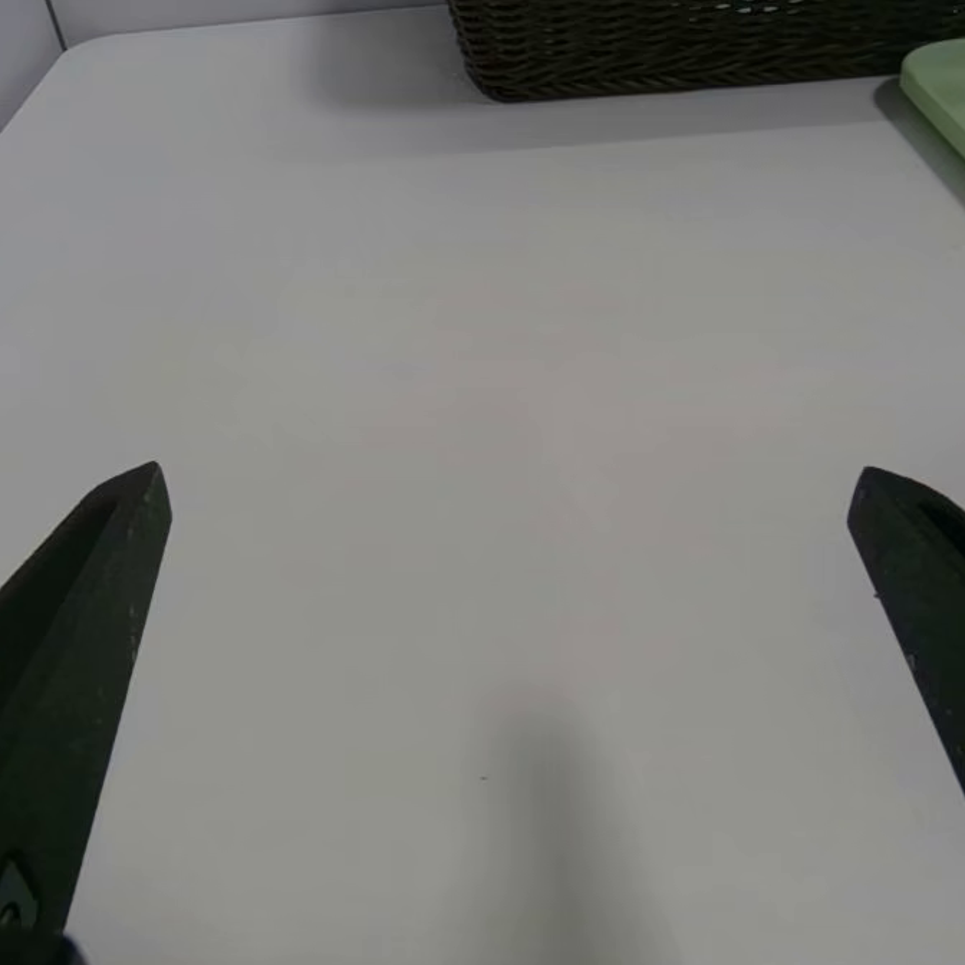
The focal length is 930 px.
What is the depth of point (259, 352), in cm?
31.6
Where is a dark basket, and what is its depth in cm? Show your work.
Location: (555, 45)
Opposite edges: (461, 46), (916, 46)
Apparent size = 916 - 461 = 455 px
Actual size ≈ 20.8 cm
Distance from the camera = focal length · actual size / apparent size = 930 · 20.8 / 455 = 42.5 cm
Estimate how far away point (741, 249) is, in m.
0.33
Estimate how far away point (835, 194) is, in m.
0.35
